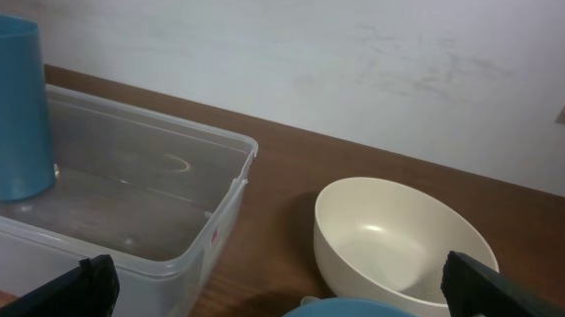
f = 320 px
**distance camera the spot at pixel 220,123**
Its depth is about 58.7 centimetres.

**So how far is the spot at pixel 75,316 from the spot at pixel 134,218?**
Roughly 28.8 centimetres.

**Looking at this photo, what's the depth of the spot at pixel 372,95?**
Approximately 58.0 centimetres.

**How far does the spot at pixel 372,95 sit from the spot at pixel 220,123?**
Looks like 28.0 centimetres.

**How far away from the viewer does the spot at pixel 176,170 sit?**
35.9 centimetres.

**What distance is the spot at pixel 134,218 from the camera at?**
It's 34.0 centimetres away.

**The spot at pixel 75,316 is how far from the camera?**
Around 7.6 centimetres.

